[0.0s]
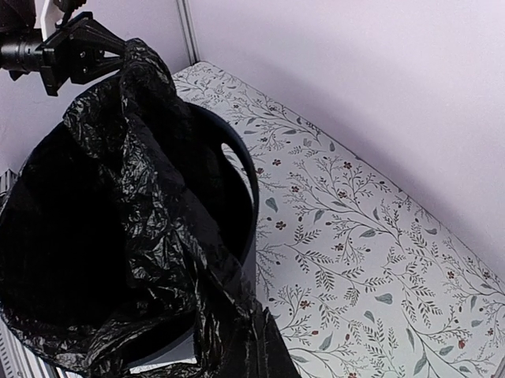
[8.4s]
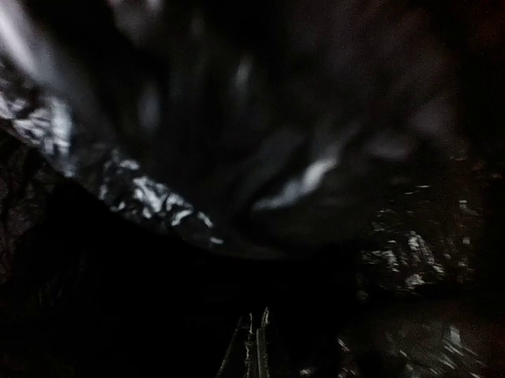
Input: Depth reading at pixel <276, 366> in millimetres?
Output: Approx. 60 millimeters.
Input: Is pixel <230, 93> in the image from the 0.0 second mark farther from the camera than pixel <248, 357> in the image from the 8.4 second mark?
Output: Yes.
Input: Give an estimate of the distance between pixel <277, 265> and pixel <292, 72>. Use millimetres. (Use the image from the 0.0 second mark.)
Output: Approx. 402 millimeters.
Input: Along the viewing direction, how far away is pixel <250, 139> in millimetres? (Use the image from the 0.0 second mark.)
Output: Approx. 587 millimeters.
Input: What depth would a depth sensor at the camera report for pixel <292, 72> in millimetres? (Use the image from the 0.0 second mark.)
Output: Approx. 549 millimeters.
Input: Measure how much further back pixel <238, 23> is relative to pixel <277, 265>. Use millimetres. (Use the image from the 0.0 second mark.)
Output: Approx. 162 millimeters.
